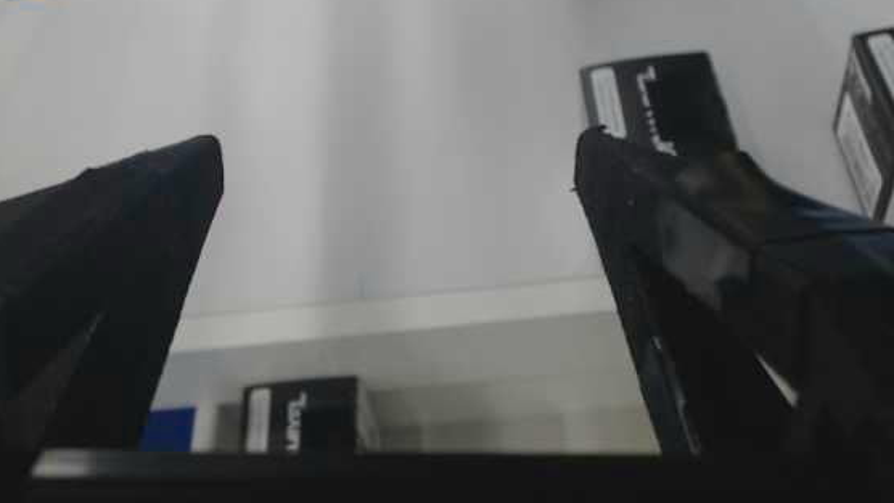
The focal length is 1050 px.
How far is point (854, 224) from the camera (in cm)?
10.3
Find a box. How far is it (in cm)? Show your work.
Pixel: (299, 415)
Endpoints: (244, 418), (371, 414)
Size in the image = sqrt((371 - 244)**2 + (418 - 414)**2) = 127 px
Real size ~ 4.9 cm
Depth = focal length * real size / size in the image = 1050 * 4.9 / 127 = 40.5 cm
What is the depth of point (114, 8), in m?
0.543
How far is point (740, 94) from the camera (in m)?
0.434
